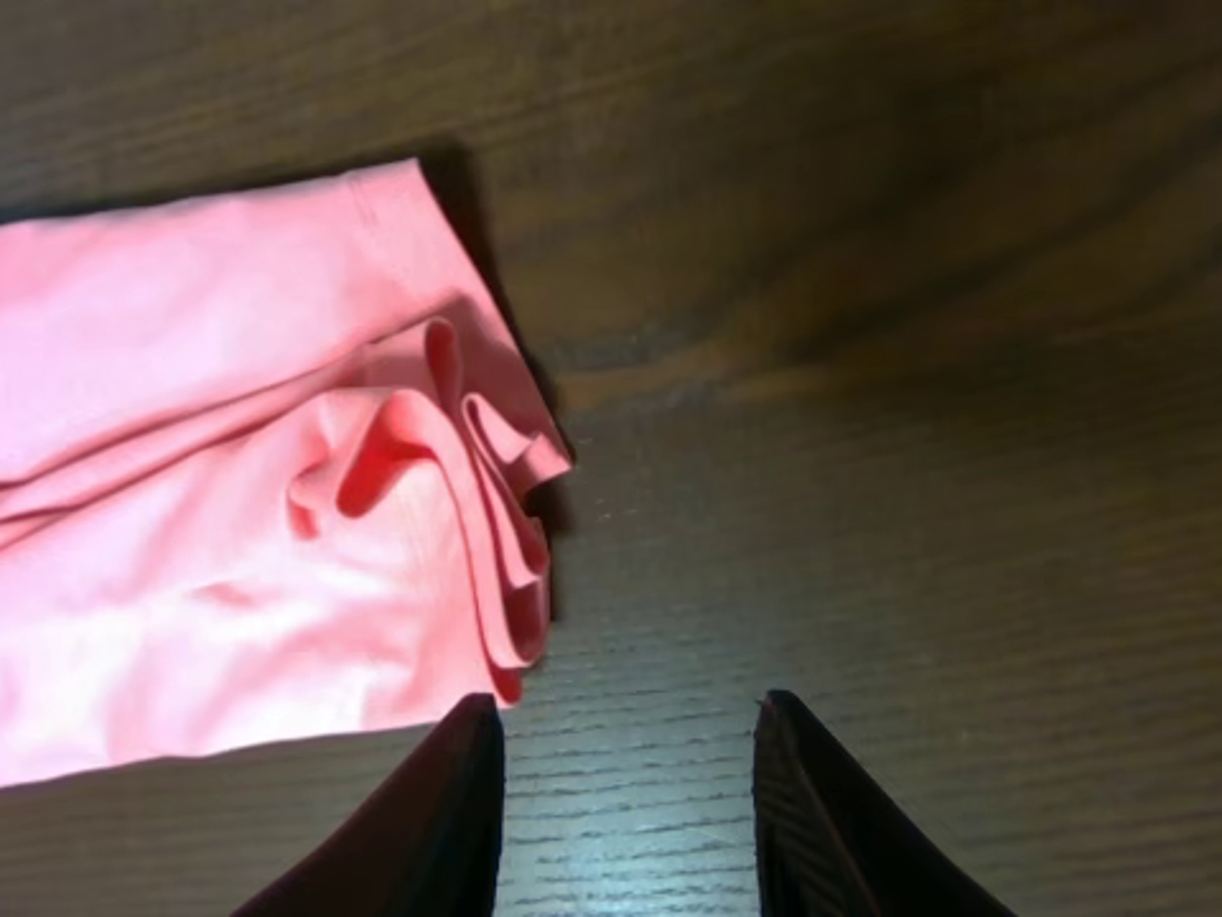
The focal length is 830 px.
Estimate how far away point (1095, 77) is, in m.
0.187
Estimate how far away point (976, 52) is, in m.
0.193
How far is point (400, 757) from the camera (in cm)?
22.1
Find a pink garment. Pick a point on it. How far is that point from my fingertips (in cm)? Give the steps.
Where the fingertips would meet: at (627, 758), depth ≈ 9.5 cm
Pink garment: at (192, 441), depth ≈ 21.6 cm
Ahead = object depth − fingertip depth = 21.6 − 9.5 = 12.1 cm
Right of the fingertips ≈ -11.5 cm
Down from the fingertips ≈ -3.8 cm
Distance = √(ahead² + right² + down²) = √(12.1² + (-11.5)² + (-3.8)²) = 17.1 cm
